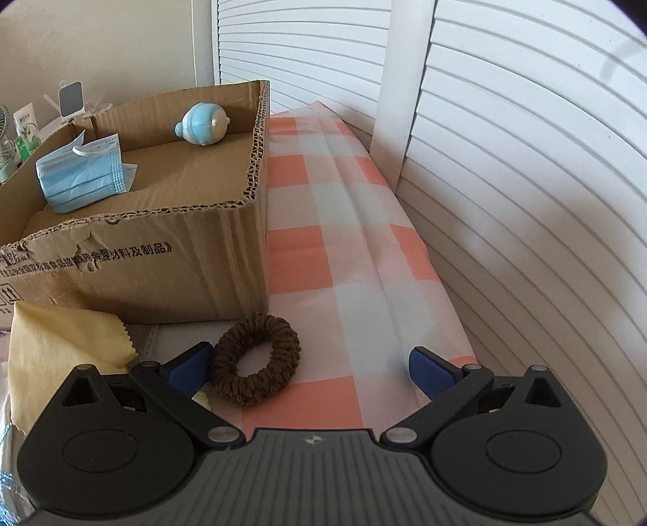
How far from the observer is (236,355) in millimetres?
144

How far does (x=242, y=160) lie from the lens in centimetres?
25.8

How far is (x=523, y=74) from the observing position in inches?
5.52

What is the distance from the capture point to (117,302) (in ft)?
0.433

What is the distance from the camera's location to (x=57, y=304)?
0.413ft

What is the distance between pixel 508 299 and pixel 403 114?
206 mm

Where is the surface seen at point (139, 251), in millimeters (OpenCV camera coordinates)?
(-72, -11, 110)

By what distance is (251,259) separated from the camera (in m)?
0.126

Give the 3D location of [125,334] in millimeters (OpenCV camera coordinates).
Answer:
(-91, 27, 123)

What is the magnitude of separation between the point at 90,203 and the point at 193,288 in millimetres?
171

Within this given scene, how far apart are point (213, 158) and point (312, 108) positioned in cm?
21.0

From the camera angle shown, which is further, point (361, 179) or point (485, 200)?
point (361, 179)

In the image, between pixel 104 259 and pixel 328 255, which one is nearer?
pixel 104 259

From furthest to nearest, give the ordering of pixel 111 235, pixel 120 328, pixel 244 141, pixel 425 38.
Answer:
pixel 244 141, pixel 425 38, pixel 120 328, pixel 111 235

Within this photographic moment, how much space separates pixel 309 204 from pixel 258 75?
51.8cm

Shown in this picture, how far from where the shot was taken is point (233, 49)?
60.2 centimetres

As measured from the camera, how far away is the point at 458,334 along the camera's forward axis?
16.3 cm

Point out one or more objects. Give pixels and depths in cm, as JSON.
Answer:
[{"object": "blue face mask", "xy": [79, 178], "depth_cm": 19.1}, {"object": "brown scrunchie", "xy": [257, 360], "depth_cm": 14.7}, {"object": "orange-checked cloth", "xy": [344, 251], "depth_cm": 20.0}, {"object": "blue-white round toy", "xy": [202, 124], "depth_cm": 25.2}, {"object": "cardboard box", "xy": [162, 259], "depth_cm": 11.6}, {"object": "yellow cloth", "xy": [61, 344], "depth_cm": 10.0}]
